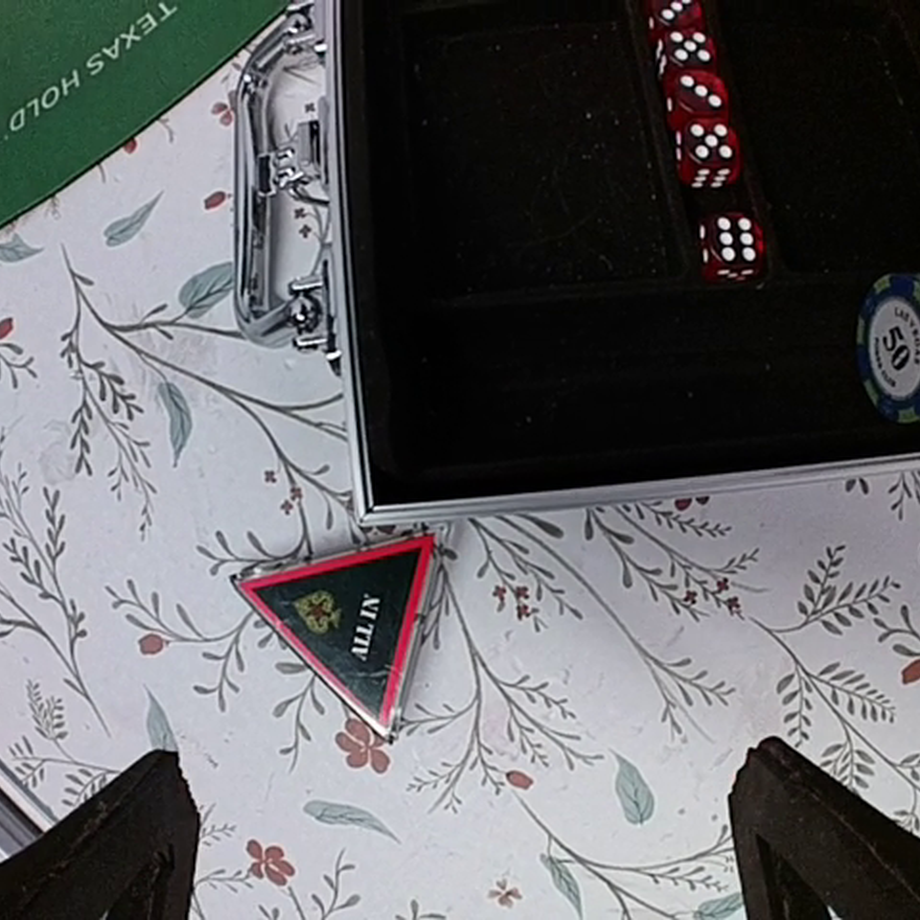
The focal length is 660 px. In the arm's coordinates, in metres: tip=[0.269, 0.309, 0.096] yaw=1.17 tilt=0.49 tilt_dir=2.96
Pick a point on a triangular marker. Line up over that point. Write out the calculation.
Triangular marker: at (347, 612)
Where the gripper would land: (498, 650)
Error right in the picture ≈ -0.040 m
Error up in the picture ≈ 0.013 m
Picture right, in the arm's axes = (cos(yaw), sin(yaw)) = (cos(1.17), sin(1.17)) = (0.390, 0.921)
Picture up, in the arm's axes = (-sin(yaw), cos(yaw)) = (-0.921, 0.390)
Move = error right · picture right + error up · picture up = -0.040 · (0.390, 0.921) + 0.013 · (-0.921, 0.390) = (-0.028, -0.032) m
New position = tip + move = (0.269, 0.309) + (-0.028, -0.032) = (0.241, 0.277) m
Distance to move = √((-0.028)² + (-0.032)²) = 0.043 m
Lined up to begin with (within 0.02 m)? 0.043 ≥ 0.02, so no
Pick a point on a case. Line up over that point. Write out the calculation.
Case: at (535, 345)
Where the gripper would land: (498, 650)
Error right in the picture ≈ 0.013 m
Error up in the picture ≈ 0.085 m
Picture right, in the arm's axes = (cos(yaw), sin(yaw)) = (cos(1.17), sin(1.17)) = (0.390, 0.921)
Picture up, in the arm's axes = (-sin(yaw), cos(yaw)) = (-0.921, 0.390)
Move = error right · picture right + error up · picture up = 0.013 · (0.390, 0.921) + 0.085 · (-0.921, 0.390) = (-0.073, 0.045) m
New position = tip + move = (0.269, 0.309) + (-0.073, 0.045) = (0.196, 0.354) m
Distance to move = √((-0.073)² + 0.045²) = 0.086 m
Lined up to begin with (within 0.02 m)? 0.086 ≥ 0.02, so no
